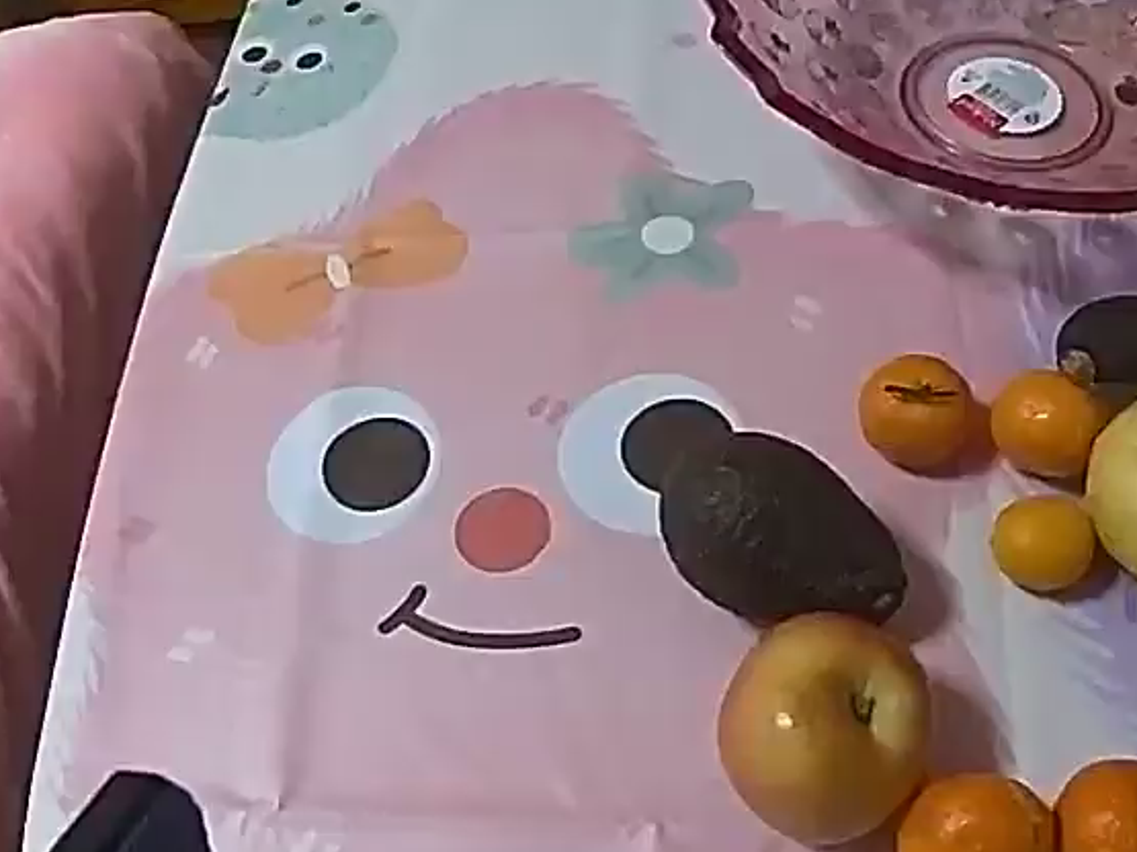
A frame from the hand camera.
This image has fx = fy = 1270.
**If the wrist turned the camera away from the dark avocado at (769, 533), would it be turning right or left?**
left

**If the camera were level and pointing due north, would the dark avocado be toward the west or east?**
east

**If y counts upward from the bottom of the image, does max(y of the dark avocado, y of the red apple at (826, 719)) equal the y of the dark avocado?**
yes

